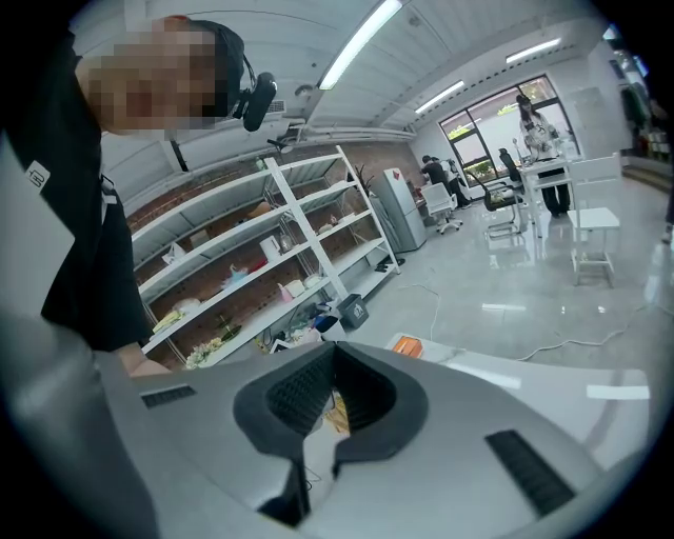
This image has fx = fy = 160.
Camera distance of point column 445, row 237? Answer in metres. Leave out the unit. 2.514
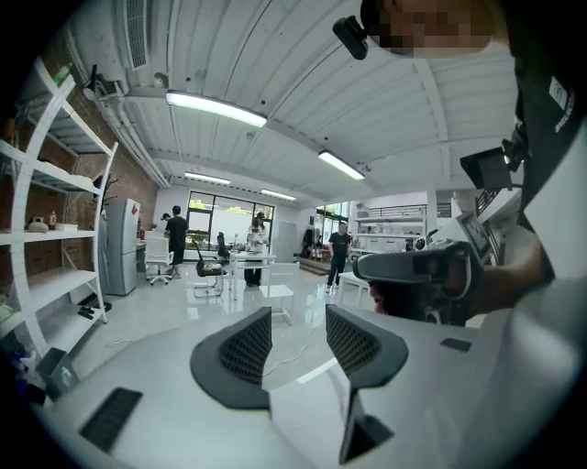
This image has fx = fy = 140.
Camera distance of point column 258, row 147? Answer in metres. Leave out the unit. 2.375
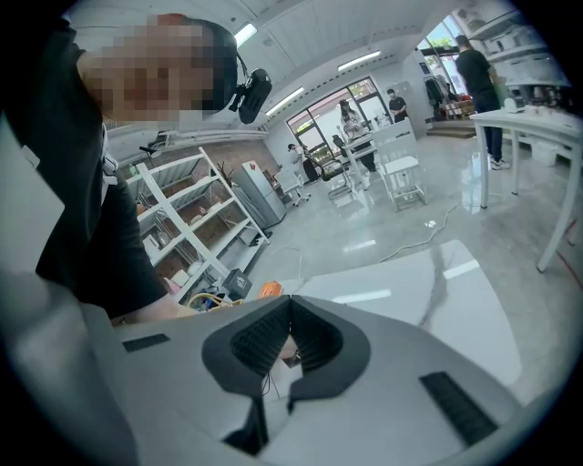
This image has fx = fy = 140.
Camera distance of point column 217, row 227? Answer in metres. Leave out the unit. 2.318
